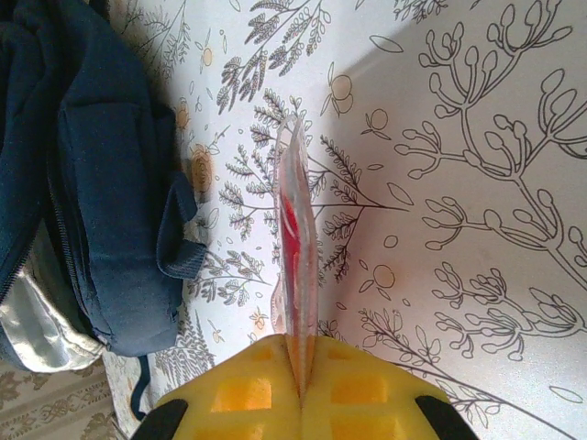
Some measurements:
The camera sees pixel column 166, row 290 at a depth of 23.0 centimeters.
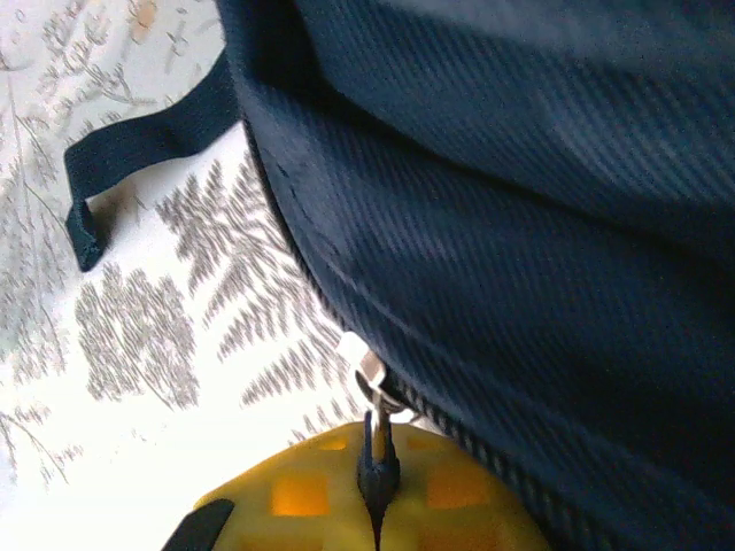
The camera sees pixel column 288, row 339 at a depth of 13.4 centimeters.
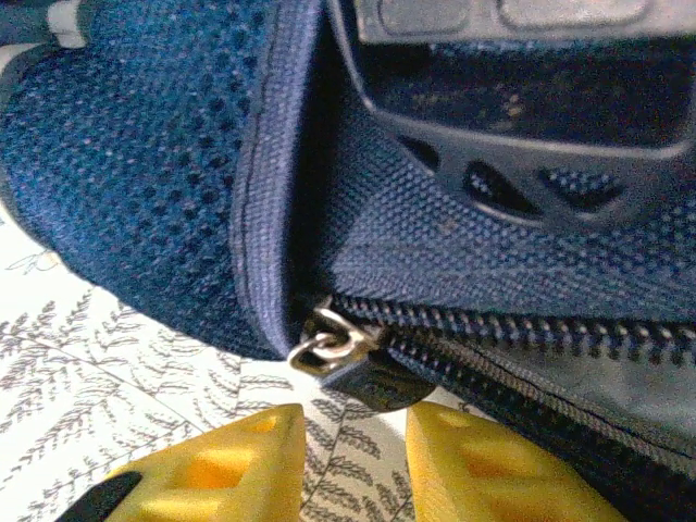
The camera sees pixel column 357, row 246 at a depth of 6.1 centimeters.
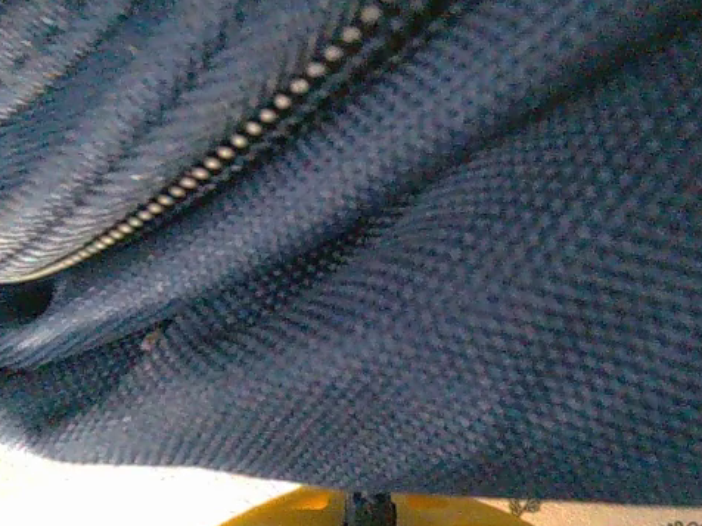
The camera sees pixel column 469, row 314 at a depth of 5.5 centimeters.
